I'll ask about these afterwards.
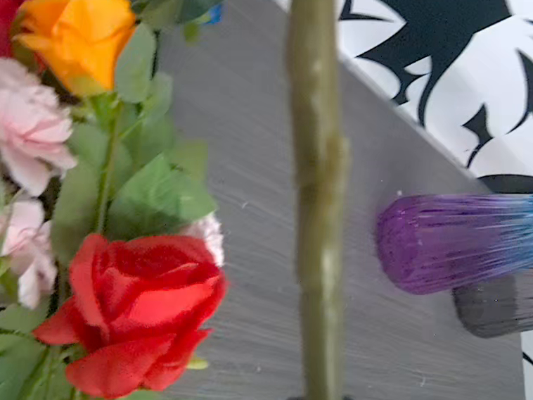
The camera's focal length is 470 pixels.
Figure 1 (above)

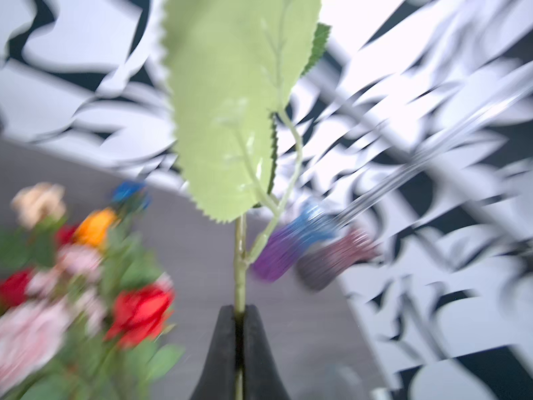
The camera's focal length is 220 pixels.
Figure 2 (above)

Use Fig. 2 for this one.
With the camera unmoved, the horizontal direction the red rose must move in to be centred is right.
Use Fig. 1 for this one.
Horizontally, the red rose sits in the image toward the left.
